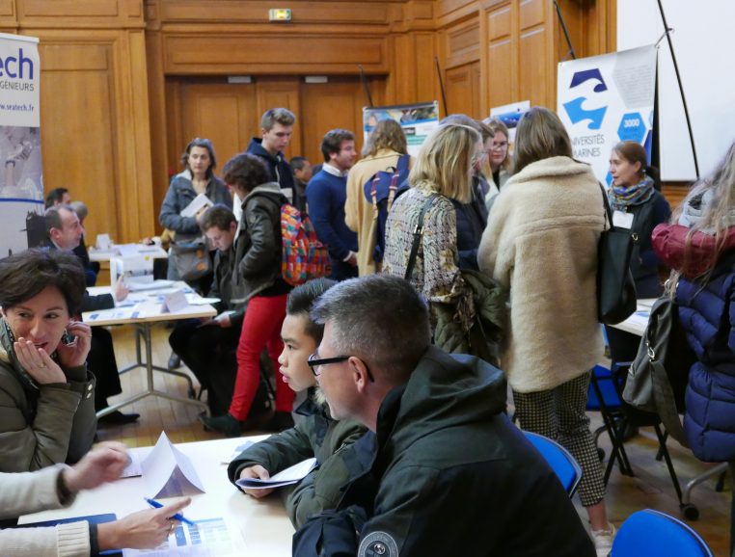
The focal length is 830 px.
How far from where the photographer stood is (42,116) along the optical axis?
8906mm

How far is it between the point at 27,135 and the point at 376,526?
9.19 feet

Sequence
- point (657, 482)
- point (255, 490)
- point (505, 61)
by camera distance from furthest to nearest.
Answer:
point (505, 61) → point (657, 482) → point (255, 490)

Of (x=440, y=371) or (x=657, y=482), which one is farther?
(x=657, y=482)

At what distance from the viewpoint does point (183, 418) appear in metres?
5.29

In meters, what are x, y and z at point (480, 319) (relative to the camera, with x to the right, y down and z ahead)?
(0.45, 0.16, 3.30)

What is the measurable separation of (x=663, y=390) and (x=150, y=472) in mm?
1652

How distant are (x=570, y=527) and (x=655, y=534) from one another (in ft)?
0.82

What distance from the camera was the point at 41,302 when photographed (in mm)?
2312

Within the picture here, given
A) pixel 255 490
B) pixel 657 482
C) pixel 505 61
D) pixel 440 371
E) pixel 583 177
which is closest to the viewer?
pixel 440 371

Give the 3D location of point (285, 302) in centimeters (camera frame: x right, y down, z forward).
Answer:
(-46, 13, 464)

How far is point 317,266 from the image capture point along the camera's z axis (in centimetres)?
456

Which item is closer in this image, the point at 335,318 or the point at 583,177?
the point at 335,318

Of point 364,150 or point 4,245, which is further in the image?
point 364,150

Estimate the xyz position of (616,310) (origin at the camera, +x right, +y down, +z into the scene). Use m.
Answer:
(0.93, 0.12, 3.10)

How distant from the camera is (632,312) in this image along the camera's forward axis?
3.15 meters

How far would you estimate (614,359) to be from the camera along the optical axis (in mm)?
4289

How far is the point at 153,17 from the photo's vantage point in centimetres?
908

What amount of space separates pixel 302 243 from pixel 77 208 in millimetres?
2819

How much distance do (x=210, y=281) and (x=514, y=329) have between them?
10.7ft

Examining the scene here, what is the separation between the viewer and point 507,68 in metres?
7.98

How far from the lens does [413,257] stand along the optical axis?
331 cm

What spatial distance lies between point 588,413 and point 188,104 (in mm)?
6278
